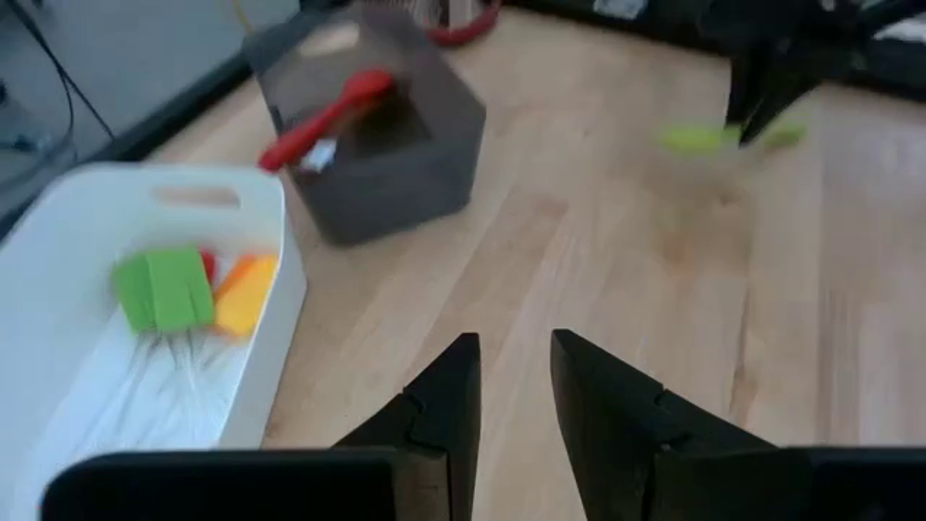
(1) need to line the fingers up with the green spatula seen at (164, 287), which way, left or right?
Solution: Left
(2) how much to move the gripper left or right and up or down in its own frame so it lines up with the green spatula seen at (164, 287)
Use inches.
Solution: 7.8in to the left, then 2.2in down
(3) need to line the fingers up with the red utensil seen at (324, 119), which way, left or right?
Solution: Left
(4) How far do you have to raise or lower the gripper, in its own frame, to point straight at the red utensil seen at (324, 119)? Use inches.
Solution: 1.6in up
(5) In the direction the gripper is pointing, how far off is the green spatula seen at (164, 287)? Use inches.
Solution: About 6.7in
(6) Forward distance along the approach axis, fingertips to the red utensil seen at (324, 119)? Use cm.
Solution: About 25.7cm
